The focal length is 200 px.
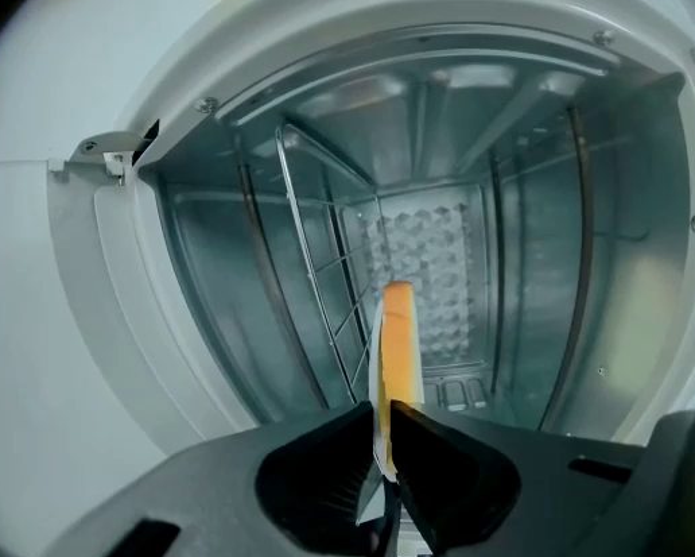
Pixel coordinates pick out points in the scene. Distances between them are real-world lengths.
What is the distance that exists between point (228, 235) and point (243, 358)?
0.242 ft

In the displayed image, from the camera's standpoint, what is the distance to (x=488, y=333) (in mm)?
249

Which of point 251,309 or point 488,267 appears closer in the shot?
point 251,309

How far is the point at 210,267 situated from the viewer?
103 millimetres

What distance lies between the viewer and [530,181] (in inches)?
5.45

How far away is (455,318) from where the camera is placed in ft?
0.876

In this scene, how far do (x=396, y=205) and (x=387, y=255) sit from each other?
6.7cm

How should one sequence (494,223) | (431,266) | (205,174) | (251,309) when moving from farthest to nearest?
(431,266) → (494,223) → (251,309) → (205,174)

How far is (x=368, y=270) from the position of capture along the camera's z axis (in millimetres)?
287

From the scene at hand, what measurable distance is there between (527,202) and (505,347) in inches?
7.24

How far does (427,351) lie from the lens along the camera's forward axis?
298mm

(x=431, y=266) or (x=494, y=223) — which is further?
(x=431, y=266)

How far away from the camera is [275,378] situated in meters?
0.133

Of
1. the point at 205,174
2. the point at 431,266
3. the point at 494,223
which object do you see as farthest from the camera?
the point at 431,266

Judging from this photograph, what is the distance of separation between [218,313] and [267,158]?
86 millimetres

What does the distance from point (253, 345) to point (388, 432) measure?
9.6 centimetres

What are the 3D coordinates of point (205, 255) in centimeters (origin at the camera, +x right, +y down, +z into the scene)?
(-7.6, -1.4, 10.1)

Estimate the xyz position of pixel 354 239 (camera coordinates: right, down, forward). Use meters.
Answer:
(0.009, -0.052, 0.269)

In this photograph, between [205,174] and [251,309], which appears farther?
[251,309]

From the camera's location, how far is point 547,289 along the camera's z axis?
13.5 centimetres

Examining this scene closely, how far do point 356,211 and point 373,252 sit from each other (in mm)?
60

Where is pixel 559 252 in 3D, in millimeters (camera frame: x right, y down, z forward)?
(174, -27, 116)

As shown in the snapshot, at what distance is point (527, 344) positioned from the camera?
16.7 centimetres
